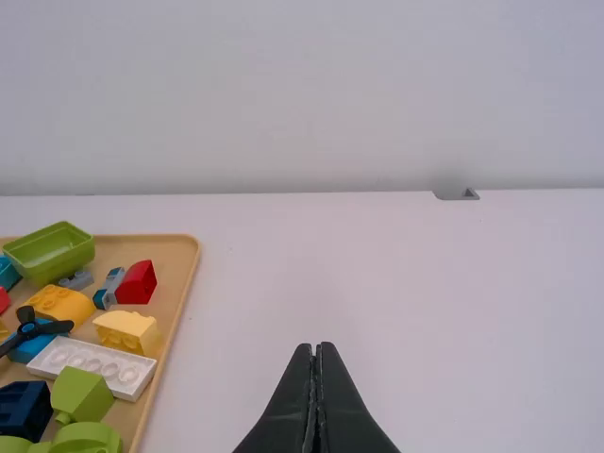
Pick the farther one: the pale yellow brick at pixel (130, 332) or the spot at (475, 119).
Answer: The spot at (475, 119) is deeper.
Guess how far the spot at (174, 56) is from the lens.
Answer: It's 0.484 meters away.
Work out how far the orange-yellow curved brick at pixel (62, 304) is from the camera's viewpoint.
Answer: The depth is 0.334 meters.
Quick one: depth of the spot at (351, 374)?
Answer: I'd say 0.301 meters.
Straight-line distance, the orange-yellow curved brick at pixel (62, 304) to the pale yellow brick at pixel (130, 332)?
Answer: roughly 0.093 meters
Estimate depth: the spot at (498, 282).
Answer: Maybe 0.393 meters.
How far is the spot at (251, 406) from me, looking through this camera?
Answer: It's about 0.278 meters away.
